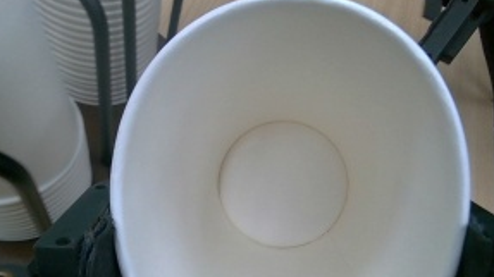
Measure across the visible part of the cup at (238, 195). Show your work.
True size ~ 7.5 cm
Edge pixels: (111, 195), (469, 195)
Size in pixels = 469 - 111 = 358 px
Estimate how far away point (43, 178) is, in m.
0.166
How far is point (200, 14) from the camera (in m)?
0.330
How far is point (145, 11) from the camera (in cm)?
20.7
